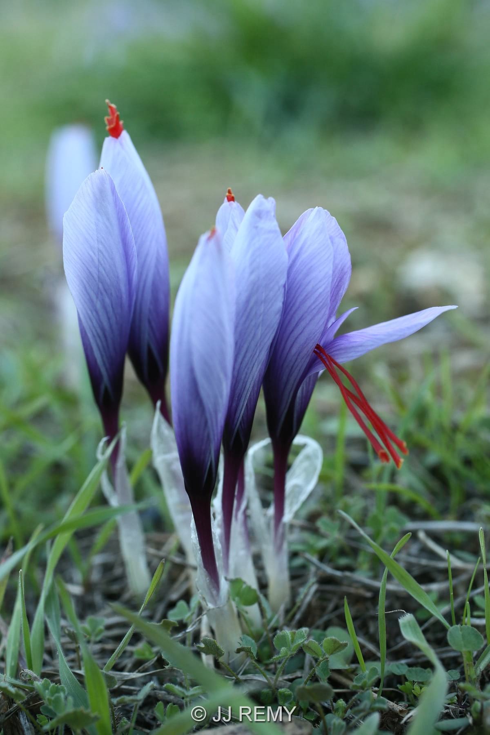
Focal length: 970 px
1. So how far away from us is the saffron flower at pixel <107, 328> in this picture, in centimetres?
about 14.9 cm
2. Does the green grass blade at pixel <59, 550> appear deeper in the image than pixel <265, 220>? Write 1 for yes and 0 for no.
1
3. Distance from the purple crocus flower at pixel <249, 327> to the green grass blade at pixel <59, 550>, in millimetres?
about 49 mm
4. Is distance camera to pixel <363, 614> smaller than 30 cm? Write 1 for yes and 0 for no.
1
